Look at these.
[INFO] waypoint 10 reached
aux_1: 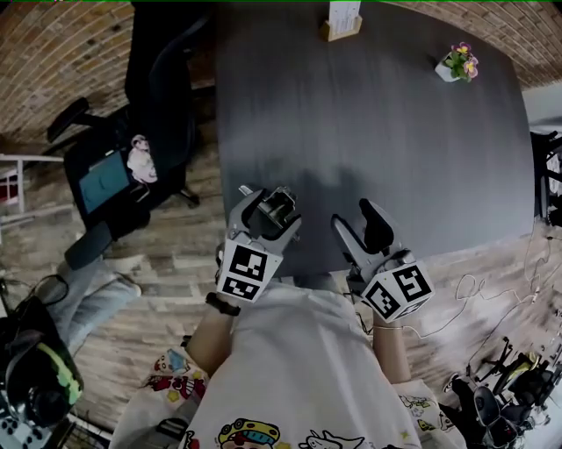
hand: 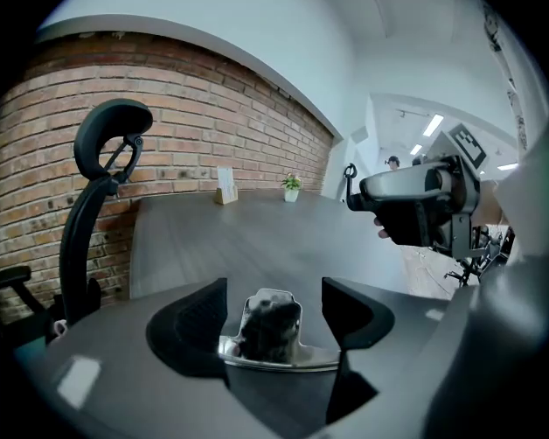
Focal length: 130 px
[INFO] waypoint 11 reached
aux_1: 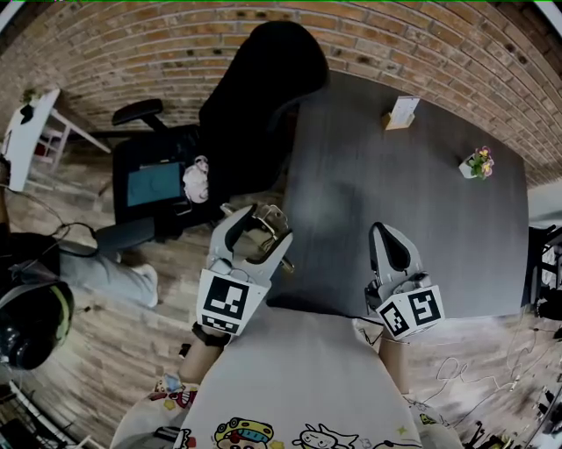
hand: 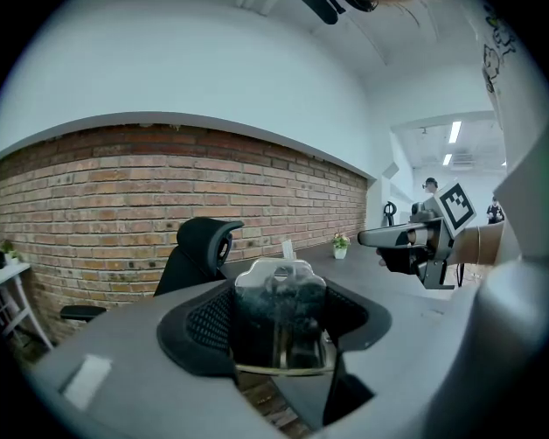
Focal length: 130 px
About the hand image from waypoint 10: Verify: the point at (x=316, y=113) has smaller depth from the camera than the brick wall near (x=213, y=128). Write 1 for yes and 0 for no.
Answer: 0
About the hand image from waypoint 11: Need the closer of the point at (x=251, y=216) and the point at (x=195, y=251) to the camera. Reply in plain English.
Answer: the point at (x=195, y=251)
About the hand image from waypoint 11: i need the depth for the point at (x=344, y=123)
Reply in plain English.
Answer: Maybe 87.5 centimetres.
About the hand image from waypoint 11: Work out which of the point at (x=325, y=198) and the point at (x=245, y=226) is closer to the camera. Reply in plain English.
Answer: It looks like the point at (x=245, y=226) is nearer.
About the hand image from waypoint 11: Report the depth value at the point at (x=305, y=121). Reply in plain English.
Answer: Roughly 66.7 centimetres from the viewpoint.
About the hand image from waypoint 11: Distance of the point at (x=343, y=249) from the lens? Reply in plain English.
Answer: Its depth is about 69.5 centimetres.
